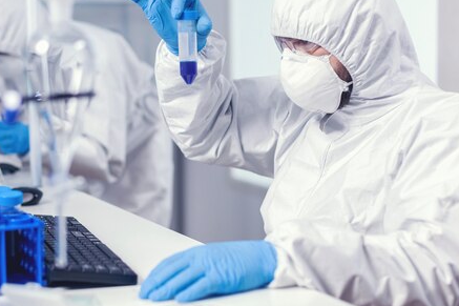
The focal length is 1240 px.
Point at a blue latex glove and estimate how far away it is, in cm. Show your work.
Location: (211, 271)
Edge pixels: (141, 287), (276, 258)
Apparent size = sqrt((276 - 141)^2 + (287 - 258)^2) = 138 px
True size: about 18.9 cm
Depth = focal length * true size / apparent size = 1240 * 18.9 / 138 = 169.8 cm
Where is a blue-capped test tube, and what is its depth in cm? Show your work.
Location: (188, 45)
Edge pixels: (188, 11), (188, 84)
Apparent size = 84 - 11 = 73 px
True size: about 12.3 cm
Depth = focal length * true size / apparent size = 1240 * 12.3 / 73 = 208.9 cm
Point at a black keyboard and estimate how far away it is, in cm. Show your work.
Location: (82, 259)
Edge pixels: (36, 216), (134, 284)
Apparent size = sqrt((134 - 36)^2 + (284 - 216)^2) = 119 px
True size: about 17.0 cm
Depth = focal length * true size / apparent size = 1240 * 17.0 / 119 = 177.1 cm
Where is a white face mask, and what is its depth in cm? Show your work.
Location: (311, 81)
Edge pixels: (282, 58), (338, 103)
Apparent size = sqrt((338 - 282)^2 + (103 - 58)^2) = 72 px
True size: about 12.1 cm
Depth = focal length * true size / apparent size = 1240 * 12.1 / 72 = 208.4 cm
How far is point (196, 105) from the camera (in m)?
2.224
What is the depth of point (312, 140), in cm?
215.4
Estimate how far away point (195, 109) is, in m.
2.229
